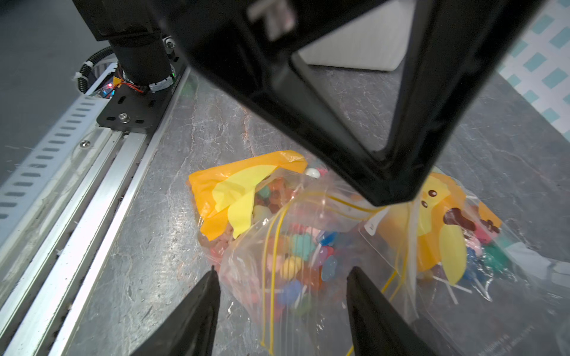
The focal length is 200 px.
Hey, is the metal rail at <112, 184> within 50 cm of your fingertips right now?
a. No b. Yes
b.
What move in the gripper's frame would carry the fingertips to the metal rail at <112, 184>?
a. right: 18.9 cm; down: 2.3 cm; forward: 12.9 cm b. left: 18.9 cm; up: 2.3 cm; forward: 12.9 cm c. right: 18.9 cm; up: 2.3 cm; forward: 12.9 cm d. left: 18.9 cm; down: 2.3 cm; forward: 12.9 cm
d.
